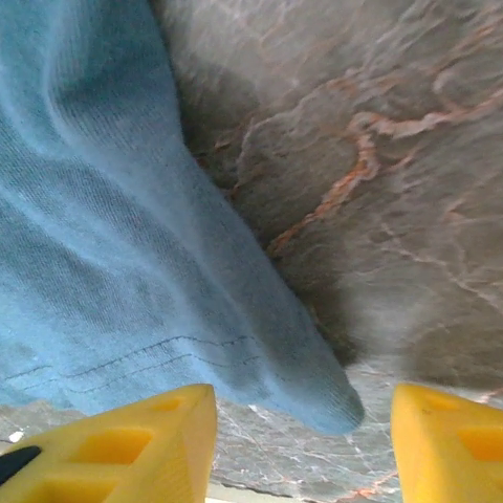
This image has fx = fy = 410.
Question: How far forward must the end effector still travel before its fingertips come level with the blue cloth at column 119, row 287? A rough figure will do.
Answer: 0.02m

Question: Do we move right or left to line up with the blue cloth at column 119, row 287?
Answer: left

